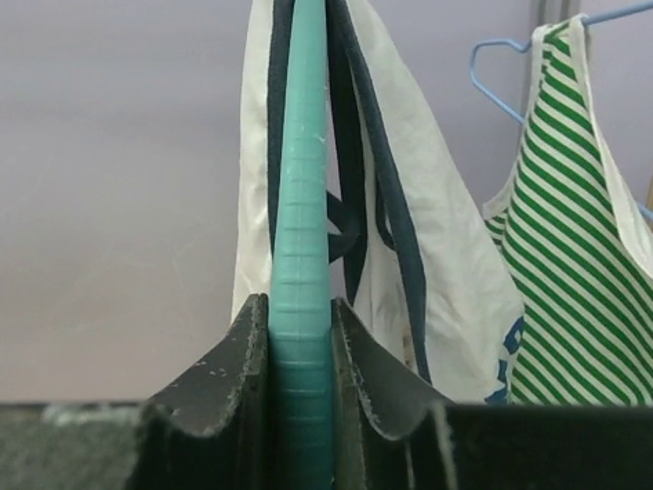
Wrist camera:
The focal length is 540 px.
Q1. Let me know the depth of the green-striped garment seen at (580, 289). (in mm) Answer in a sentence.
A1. The picture puts the green-striped garment seen at (580, 289) at a depth of 329 millimetres.

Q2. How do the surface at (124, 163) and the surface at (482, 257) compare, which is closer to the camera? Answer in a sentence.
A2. Comparing the surface at (124, 163) and the surface at (482, 257), the smaller distance from the camera belongs to the surface at (482, 257).

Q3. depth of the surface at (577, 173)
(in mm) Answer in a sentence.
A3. The camera is separated from the surface at (577, 173) by 314 millimetres.

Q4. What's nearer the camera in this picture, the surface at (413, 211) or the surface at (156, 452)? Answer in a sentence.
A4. Weighing the surface at (413, 211) against the surface at (156, 452) for camera distance, the nearer is the surface at (156, 452).

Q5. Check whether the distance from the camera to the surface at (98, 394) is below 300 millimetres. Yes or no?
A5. No.

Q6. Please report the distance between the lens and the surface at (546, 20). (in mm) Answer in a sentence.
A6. The range from the camera to the surface at (546, 20) is 524 millimetres.

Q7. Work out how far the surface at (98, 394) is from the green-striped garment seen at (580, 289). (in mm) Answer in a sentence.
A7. The Euclidean distance from the surface at (98, 394) to the green-striped garment seen at (580, 289) measures 446 millimetres.

